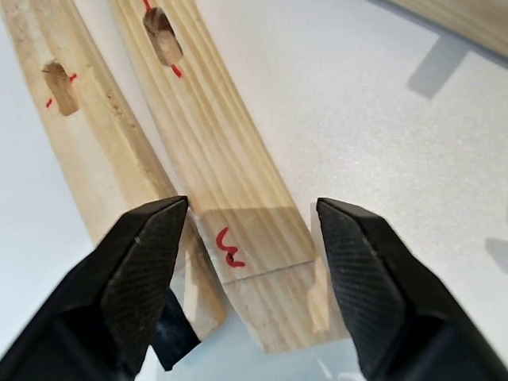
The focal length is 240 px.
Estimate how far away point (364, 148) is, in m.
0.099
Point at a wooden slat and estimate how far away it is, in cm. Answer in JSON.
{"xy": [248, 217], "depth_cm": 9.5}
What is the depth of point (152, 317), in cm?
7.1
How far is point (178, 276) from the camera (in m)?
0.098
